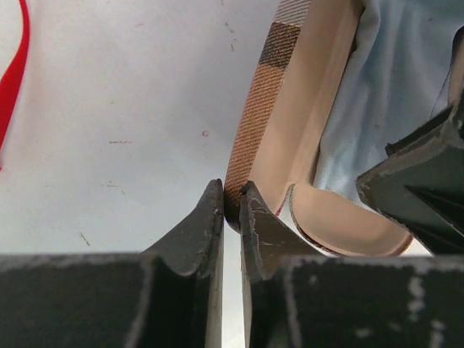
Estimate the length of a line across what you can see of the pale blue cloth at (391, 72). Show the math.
Physical size ≈ 5.1 cm
Edges: (348, 63), (447, 85)
Apparent size = √((447 - 348)² + (85 - 63)²) = 101 px
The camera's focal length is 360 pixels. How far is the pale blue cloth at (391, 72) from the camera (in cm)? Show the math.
Distance from the camera = focal length × physical size / apparent size = 360 × 5.1 / 101 = 18.2 cm
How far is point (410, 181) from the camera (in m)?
0.123
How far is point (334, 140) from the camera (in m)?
0.188
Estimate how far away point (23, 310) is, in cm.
3.1
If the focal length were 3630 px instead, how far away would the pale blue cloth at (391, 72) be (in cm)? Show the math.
Distance from the camera = focal length × physical size / apparent size = 3630 × 5.1 / 101 = 183.3 cm
